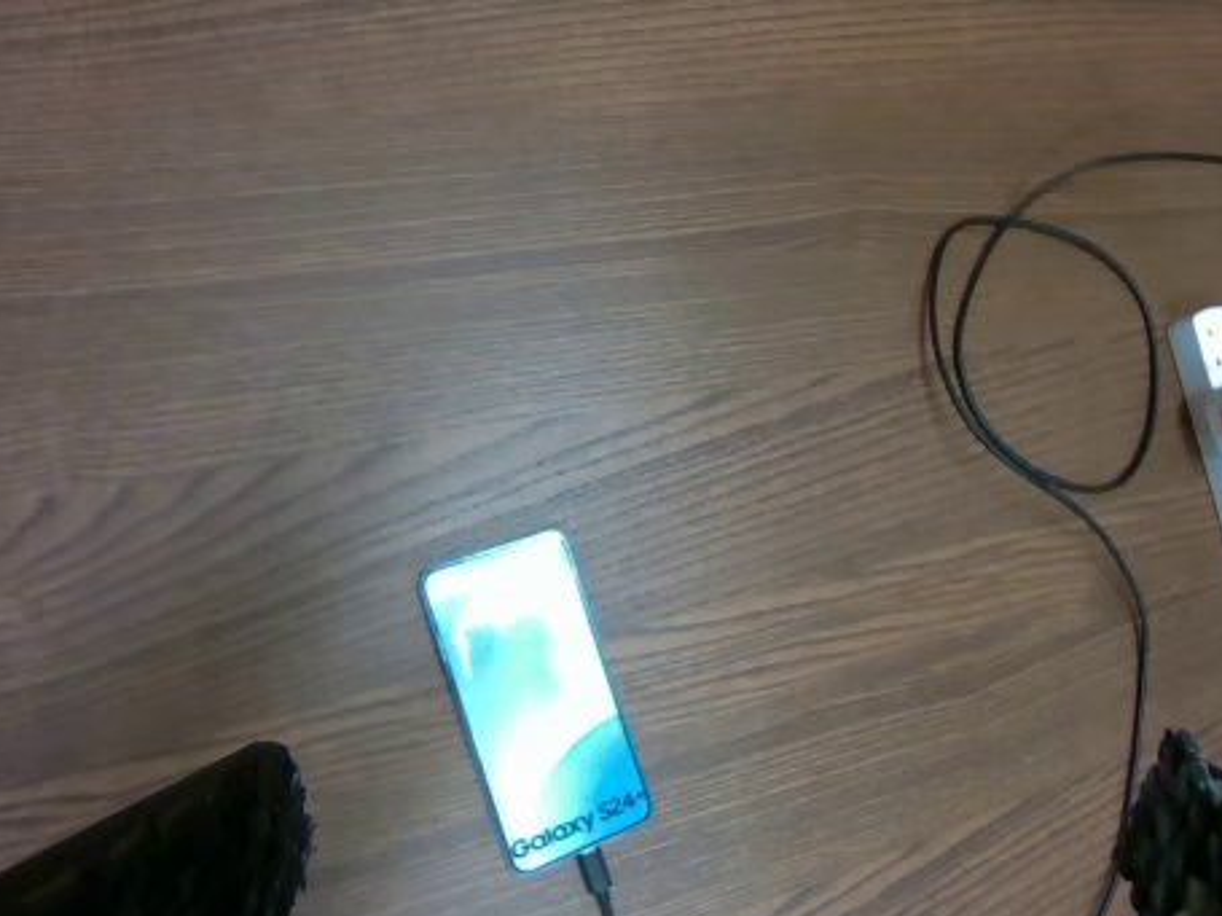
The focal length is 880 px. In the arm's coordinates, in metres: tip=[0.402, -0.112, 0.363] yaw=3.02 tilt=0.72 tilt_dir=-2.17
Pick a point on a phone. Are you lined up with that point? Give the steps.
Phone: at (506, 600)
Going straight down, the gripper lands at: (451, 668)
Offset right in the picture ≈ 0.024 m
Offset up in the picture ≈ 0.033 m
Picture right, in the arm's axes = (cos(yaw), sin(yaw)) = (cos(3.02), sin(3.02)) = (-0.993, 0.121)
Picture up, in the arm's axes = (-sin(yaw), cos(yaw)) = (-0.121, -0.993)
Move = offset right × picture right + offset up × picture up = 0.024 × (-0.993, 0.121) + 0.033 × (-0.121, -0.993) = (-0.028, -0.030) m
New position = tip + move = (0.402, -0.112) + (-0.028, -0.030) = (0.374, -0.142) m
Length of the move = √((-0.028)² + (-0.030)²) = 0.041 m
Lined up (within 0.02 m)? 0.041 ≥ 0.02, so no
